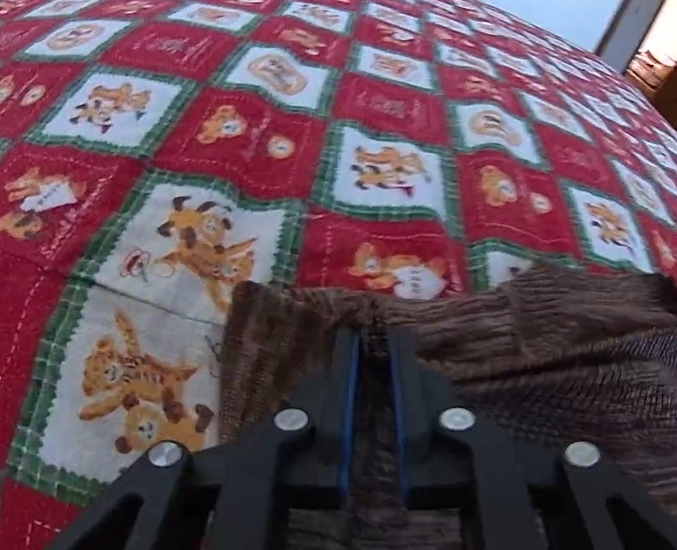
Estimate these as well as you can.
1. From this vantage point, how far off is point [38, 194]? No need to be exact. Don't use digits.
One hundred fifty-nine millimetres.
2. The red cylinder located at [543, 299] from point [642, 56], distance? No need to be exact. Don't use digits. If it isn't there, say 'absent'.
absent
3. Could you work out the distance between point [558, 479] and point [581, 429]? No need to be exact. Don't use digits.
One hundred six millimetres.
